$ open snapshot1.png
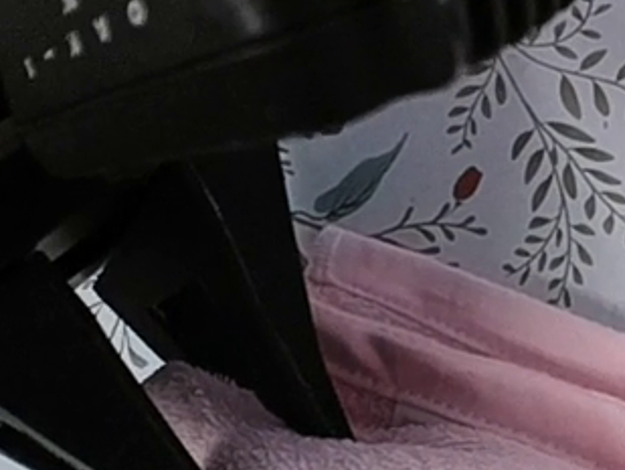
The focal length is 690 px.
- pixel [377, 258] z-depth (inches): 6.7
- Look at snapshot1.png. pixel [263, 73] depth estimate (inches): 1.6
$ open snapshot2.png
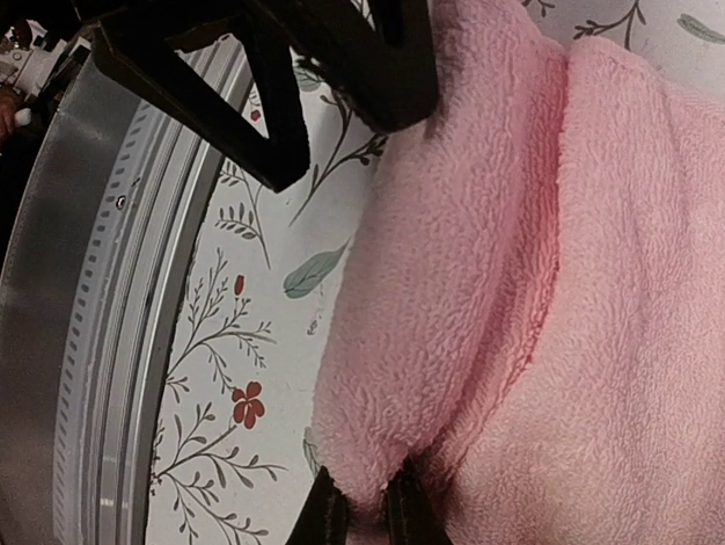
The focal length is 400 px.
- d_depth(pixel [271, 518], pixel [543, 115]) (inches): 1.2
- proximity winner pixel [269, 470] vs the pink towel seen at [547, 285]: pink towel seen at [547, 285]
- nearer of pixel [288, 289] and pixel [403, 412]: pixel [403, 412]
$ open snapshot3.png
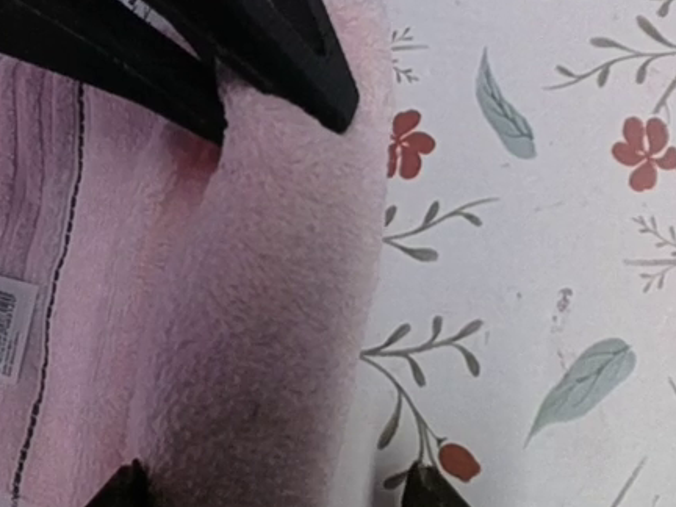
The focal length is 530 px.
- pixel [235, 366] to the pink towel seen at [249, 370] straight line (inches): 0.1
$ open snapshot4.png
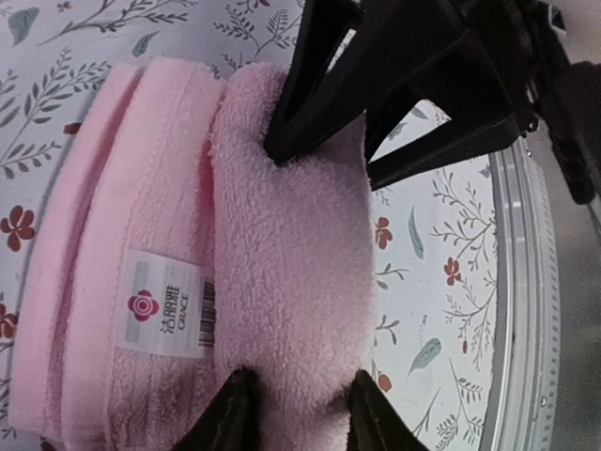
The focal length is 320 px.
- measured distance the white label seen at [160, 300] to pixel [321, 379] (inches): 2.3
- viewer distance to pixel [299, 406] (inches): 3.4
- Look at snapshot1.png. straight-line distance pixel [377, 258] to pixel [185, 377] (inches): 2.3
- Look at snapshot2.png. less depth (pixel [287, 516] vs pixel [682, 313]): pixel [682, 313]
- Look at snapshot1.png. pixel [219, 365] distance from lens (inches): 5.5
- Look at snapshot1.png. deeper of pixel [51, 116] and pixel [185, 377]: pixel [185, 377]
